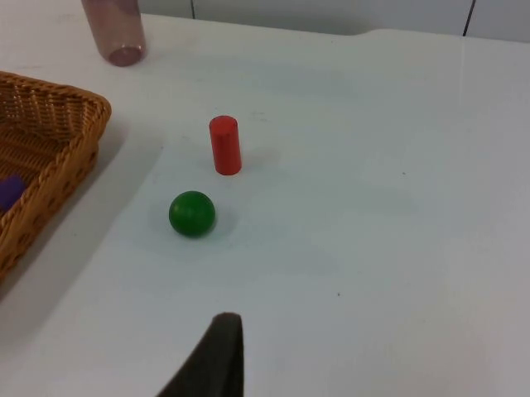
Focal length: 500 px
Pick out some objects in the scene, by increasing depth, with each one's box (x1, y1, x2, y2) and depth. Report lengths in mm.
- green ball: [169, 191, 215, 237], 470 mm
- red cylinder: [210, 116, 242, 175], 506 mm
- brown wicker basket: [0, 72, 111, 281], 583 mm

